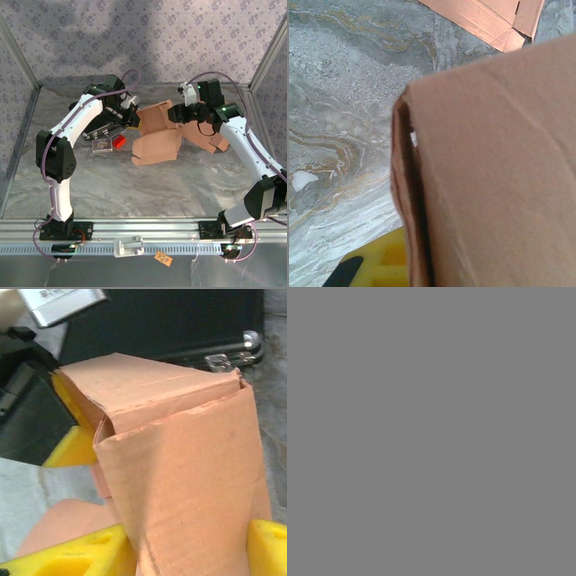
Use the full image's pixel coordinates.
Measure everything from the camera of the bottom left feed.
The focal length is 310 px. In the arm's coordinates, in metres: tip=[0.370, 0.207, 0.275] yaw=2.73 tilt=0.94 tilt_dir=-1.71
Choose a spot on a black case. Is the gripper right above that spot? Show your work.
Black case: pixel (172, 301)
Going straight down, the gripper lands at: (192, 535)
Offset right in the image ≈ -0.086 m
Offset up in the image ≈ 0.308 m
Image right, in the arm's axes = (cos(yaw), sin(yaw)) = (cos(2.73), sin(2.73)) = (-0.916, 0.400)
Image up, in the arm's axes = (-sin(yaw), cos(yaw)) = (-0.400, -0.916)
Move = offset right × image right + offset up × image up = -0.086 × (-0.916, 0.400) + 0.308 × (-0.400, -0.916) = (-0.044, -0.317) m
New position = tip + move = (0.370, 0.207) + (-0.044, -0.317) = (0.326, -0.110) m
Distance to move = √((-0.044)² + (-0.317)²) = 0.320 m
Lined up (within 0.02 m)? 0.320 ≥ 0.02, so no
